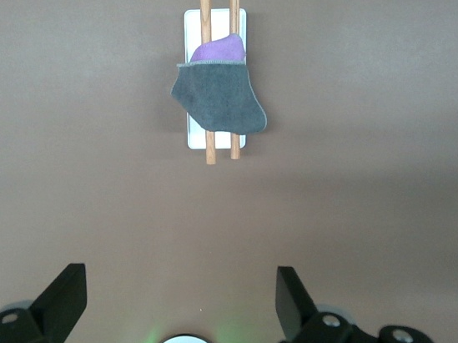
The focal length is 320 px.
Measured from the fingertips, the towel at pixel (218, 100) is 33.2 centimeters away.
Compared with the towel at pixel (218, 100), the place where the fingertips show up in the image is lower.
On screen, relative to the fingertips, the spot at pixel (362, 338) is lower.
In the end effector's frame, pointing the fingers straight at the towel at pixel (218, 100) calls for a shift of 3.3 centimeters to the right and 12.3 centimeters up.
